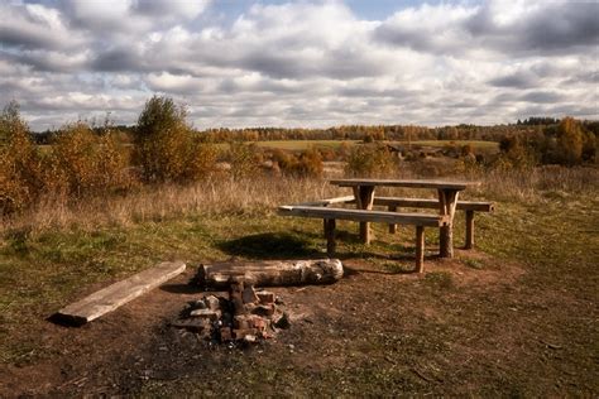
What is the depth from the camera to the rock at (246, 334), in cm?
468.0
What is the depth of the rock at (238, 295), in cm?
538.3
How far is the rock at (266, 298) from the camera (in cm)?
540.2
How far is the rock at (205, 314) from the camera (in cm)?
499.2
